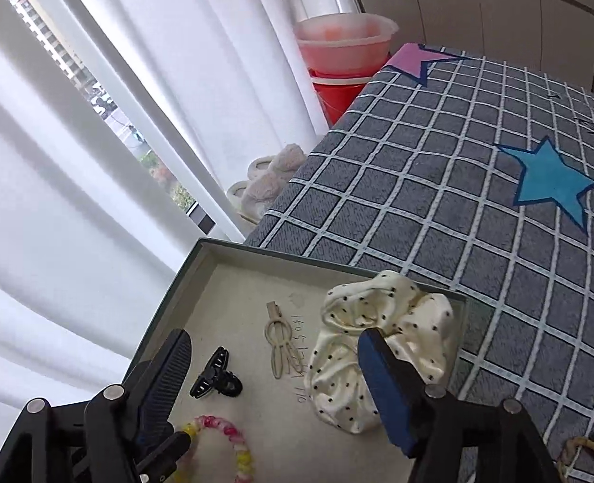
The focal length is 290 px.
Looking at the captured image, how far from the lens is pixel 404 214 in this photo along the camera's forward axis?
233mm

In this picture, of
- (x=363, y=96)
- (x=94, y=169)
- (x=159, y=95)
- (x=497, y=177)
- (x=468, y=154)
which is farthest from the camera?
(x=159, y=95)

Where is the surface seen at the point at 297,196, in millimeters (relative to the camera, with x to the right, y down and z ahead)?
(0, -43, 278)

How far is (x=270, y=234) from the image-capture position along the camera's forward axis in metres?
0.26

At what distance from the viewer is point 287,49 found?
0.76 metres

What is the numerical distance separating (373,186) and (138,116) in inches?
19.16

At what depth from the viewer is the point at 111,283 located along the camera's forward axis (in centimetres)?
50.3

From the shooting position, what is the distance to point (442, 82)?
331mm

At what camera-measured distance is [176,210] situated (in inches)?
23.53

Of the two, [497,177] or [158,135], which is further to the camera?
[158,135]

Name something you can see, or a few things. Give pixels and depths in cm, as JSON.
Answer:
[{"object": "checked bedspread", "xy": [447, 182], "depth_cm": 23.8}]

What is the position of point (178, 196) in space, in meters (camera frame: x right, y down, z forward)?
(-0.287, -0.113, 0.667)

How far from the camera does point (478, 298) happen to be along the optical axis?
0.581ft

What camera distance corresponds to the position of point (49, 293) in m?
0.38

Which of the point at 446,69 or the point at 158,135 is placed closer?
the point at 446,69

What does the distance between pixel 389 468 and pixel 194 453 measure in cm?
13.8

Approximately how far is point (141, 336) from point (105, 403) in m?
0.65

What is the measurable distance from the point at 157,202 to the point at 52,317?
0.32m
